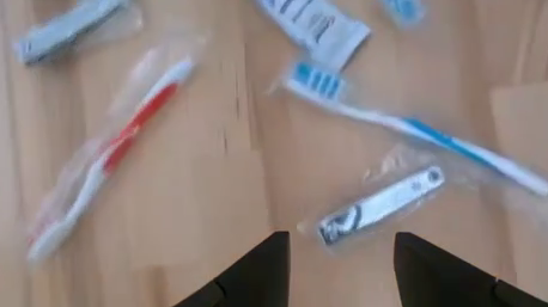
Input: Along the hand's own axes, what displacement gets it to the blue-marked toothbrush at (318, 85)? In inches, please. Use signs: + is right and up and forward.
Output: -0.2, 1.3, 5.3
